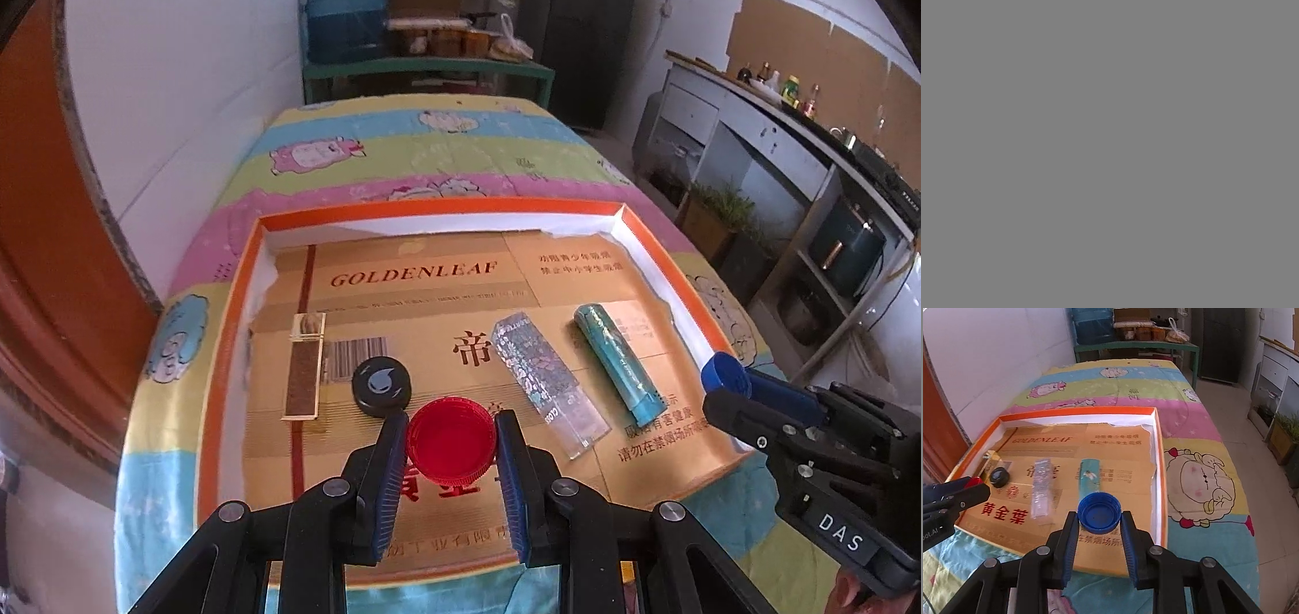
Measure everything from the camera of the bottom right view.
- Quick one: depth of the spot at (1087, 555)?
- 15.0 centimeters
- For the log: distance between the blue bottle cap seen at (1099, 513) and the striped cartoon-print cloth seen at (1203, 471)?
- 15.7 centimeters
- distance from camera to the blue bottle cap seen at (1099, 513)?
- 12.6 centimeters
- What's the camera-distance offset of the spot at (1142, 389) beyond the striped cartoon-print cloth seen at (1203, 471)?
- 18.2 centimeters
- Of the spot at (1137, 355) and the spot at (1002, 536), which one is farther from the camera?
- the spot at (1137, 355)
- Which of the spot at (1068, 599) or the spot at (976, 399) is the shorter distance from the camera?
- the spot at (1068, 599)
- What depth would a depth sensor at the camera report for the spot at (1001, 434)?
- 31.0 centimeters
